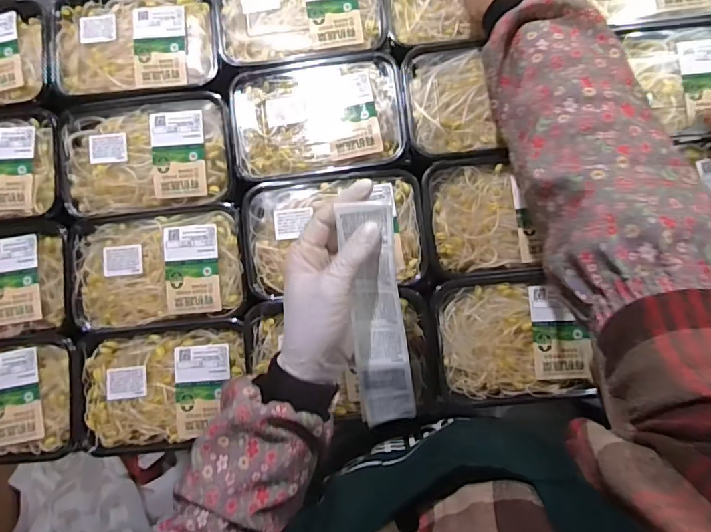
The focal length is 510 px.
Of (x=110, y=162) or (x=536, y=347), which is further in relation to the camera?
(x=110, y=162)

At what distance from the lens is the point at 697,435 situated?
226mm

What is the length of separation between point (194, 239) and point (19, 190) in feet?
0.645

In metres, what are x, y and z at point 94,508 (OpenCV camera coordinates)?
(-0.658, 0.613, 1.294)

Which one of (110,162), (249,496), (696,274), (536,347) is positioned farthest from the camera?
(110,162)

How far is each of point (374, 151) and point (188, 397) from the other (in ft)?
1.011

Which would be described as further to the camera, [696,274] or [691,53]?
[691,53]

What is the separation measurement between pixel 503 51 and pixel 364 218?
20.7 centimetres

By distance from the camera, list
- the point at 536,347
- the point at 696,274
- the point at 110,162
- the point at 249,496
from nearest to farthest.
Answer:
1. the point at 696,274
2. the point at 249,496
3. the point at 536,347
4. the point at 110,162

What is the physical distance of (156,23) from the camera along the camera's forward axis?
0.554 m

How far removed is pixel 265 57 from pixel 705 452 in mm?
514

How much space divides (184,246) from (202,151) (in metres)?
0.102

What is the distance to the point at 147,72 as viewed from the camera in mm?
550

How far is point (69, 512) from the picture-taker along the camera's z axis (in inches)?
50.25

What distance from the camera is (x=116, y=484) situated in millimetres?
1307

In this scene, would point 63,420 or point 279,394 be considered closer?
point 279,394

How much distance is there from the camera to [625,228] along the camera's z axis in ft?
0.998

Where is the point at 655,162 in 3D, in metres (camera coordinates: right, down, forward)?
(0.205, -0.071, 0.341)

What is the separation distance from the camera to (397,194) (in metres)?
0.518

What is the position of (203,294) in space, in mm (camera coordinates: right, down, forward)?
(-152, 29, 512)

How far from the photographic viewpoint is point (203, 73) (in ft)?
1.800

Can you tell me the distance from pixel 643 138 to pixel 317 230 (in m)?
0.237

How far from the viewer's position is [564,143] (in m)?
0.369
